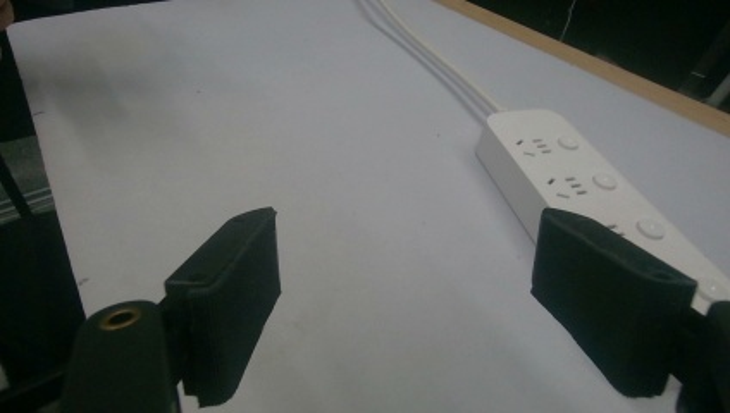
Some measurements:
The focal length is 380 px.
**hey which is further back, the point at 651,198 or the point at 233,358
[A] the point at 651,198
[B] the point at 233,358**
A

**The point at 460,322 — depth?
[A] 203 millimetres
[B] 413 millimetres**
A

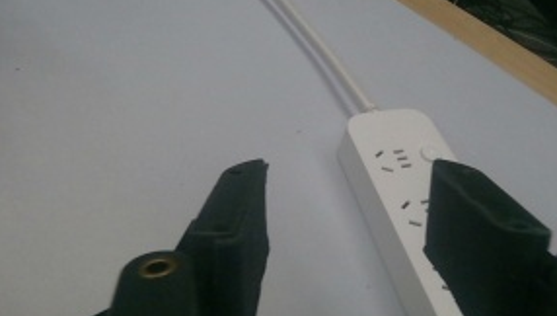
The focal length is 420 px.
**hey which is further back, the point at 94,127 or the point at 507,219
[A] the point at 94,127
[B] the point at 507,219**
A

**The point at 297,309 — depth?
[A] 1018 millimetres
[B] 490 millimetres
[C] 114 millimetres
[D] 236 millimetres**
D

